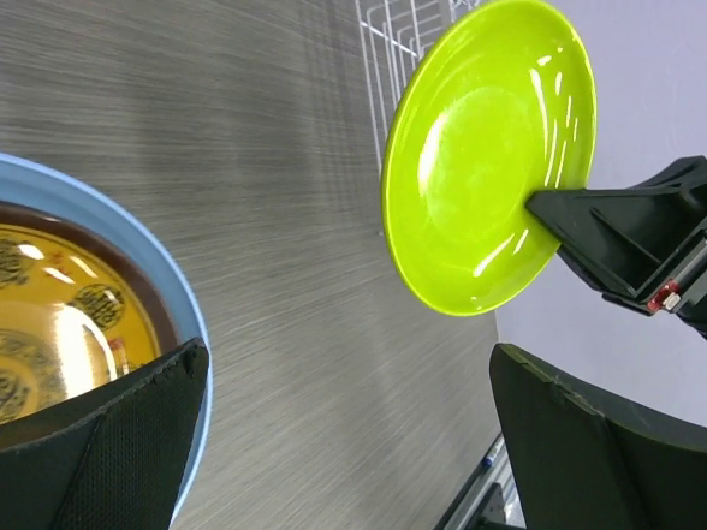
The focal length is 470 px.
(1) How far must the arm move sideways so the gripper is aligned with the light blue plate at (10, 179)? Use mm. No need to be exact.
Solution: left: 136 millimetres
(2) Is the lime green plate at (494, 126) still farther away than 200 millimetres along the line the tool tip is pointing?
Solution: no
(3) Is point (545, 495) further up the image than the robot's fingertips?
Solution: no
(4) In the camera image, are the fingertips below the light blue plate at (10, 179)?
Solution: yes
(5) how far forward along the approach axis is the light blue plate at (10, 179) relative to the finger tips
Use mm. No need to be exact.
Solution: about 73 millimetres
